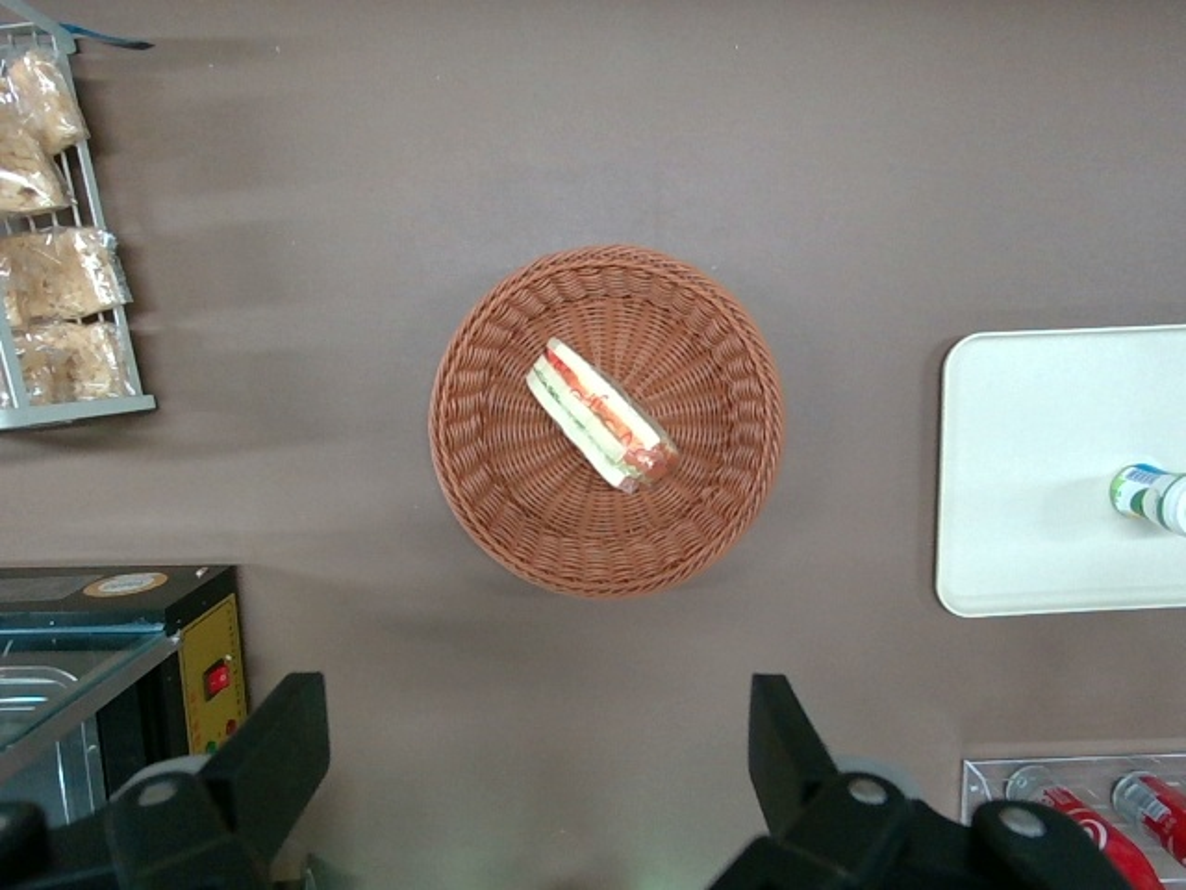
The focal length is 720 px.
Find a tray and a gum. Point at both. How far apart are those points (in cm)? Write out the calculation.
Tray: at (1038, 464), depth ≈ 64.9 cm
Gum: at (1149, 495), depth ≈ 60.9 cm
Offset across the image ≈ 7.5 cm
Depth offset = 64.9 - 60.9 = 4.0 cm
Total distance = sqrt(offset across the image^2 + depth offset^2) = sqrt(7.5^2 + 4.0^2) = 8.5 cm
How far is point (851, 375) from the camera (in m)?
0.634
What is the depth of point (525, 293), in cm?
57.1
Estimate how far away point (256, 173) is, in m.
0.592
